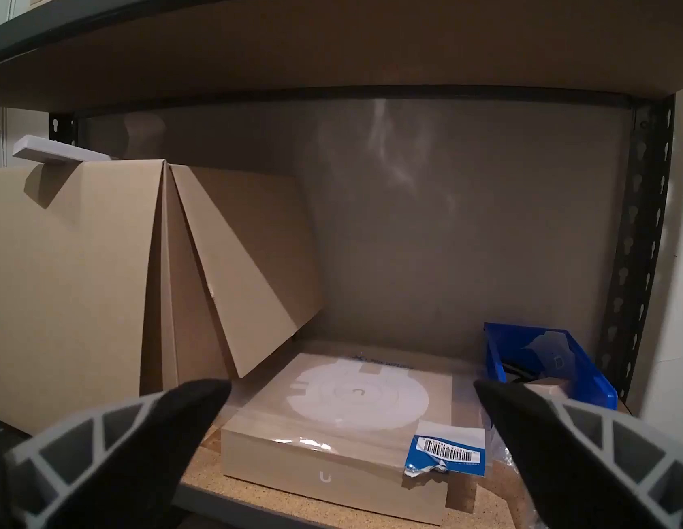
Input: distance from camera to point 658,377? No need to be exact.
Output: Somewhere near 47 centimeters.
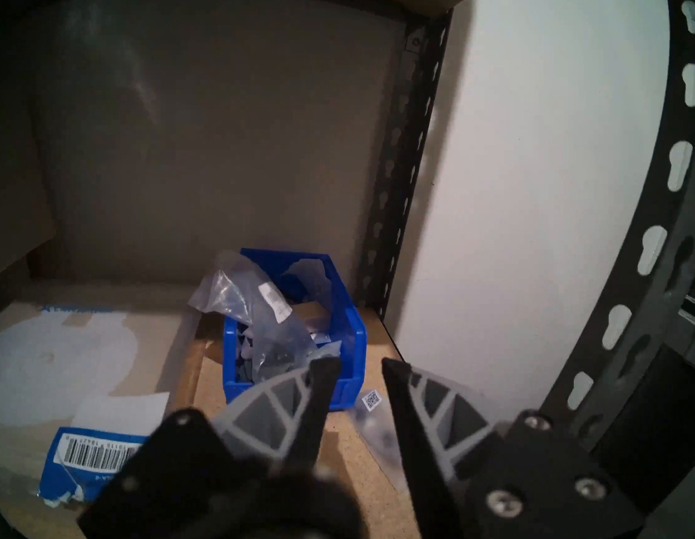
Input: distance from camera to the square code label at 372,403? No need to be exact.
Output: Somewhere near 23 centimeters.
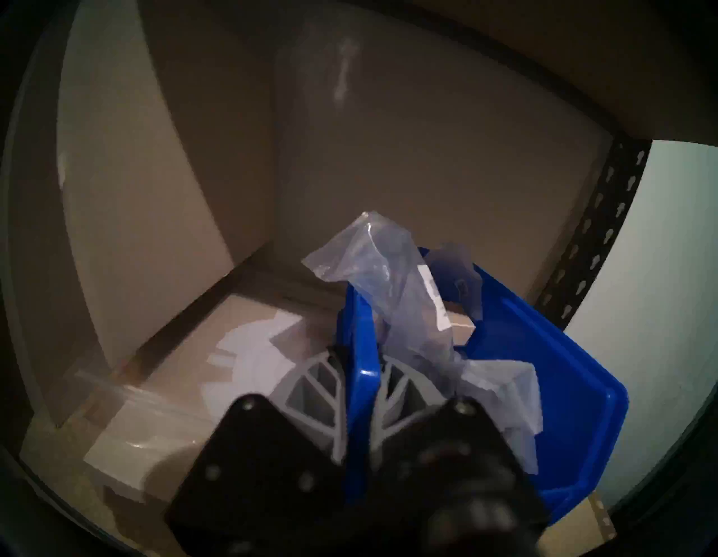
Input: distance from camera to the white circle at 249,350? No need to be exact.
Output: Somewhere near 18 centimeters.
